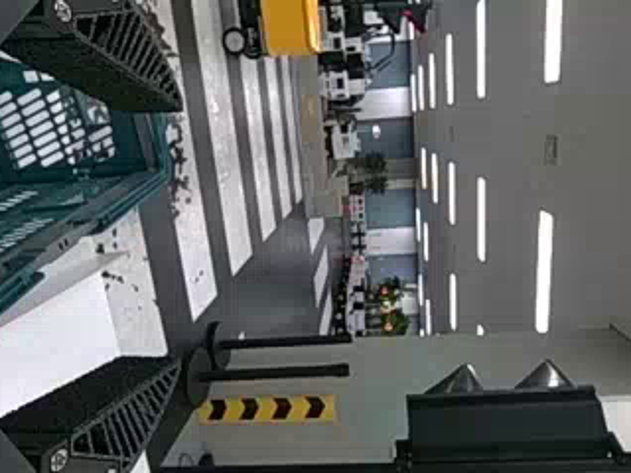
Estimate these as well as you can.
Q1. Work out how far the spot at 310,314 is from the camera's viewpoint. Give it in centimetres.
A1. 652.4 cm.

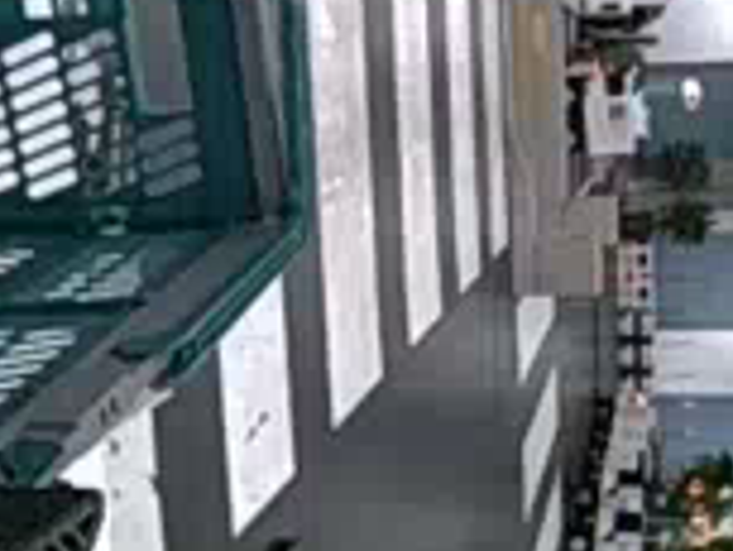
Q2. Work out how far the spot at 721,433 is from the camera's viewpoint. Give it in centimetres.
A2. 1345.0 cm.

